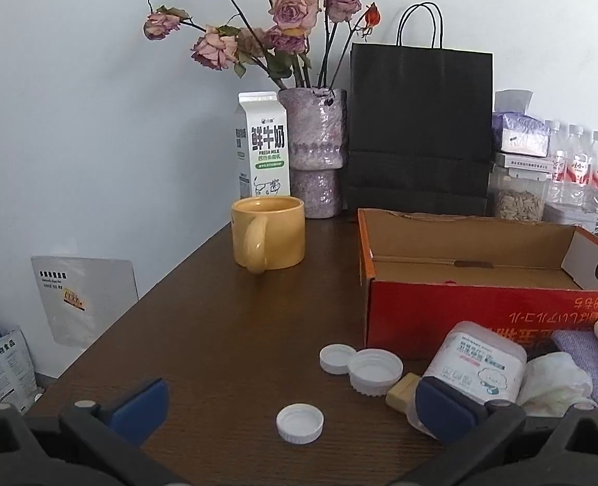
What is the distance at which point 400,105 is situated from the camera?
0.627 meters

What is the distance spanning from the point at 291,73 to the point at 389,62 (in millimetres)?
172

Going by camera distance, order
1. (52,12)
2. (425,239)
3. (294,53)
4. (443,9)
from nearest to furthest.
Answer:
(425,239)
(294,53)
(443,9)
(52,12)

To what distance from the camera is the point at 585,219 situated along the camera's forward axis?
1.913 ft

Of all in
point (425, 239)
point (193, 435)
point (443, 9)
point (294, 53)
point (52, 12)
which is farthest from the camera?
point (52, 12)

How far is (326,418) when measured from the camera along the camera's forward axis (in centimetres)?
24.0

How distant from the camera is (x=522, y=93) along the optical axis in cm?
56.6

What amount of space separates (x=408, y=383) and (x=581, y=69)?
2.603 feet

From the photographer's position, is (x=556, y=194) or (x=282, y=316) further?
(x=556, y=194)

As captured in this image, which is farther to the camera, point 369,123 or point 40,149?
point 40,149

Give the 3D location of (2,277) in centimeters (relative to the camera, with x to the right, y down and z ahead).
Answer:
(-107.1, 9.4, 109.9)

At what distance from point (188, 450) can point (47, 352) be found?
4.288ft

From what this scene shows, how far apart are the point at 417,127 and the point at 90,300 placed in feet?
3.205

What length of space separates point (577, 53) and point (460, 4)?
0.275 metres

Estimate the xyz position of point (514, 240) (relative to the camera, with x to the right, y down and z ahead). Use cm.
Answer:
(29.2, -1.0, 47.1)

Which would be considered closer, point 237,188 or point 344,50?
point 344,50

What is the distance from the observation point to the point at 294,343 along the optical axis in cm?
32.8

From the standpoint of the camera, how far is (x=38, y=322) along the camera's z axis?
1.124 metres

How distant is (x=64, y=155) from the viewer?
897 millimetres

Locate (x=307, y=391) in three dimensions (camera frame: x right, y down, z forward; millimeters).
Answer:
(6, 107, 268)

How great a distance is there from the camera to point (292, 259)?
1.620ft

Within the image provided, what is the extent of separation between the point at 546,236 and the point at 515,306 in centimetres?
27.0

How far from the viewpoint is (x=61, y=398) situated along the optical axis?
0.247 metres
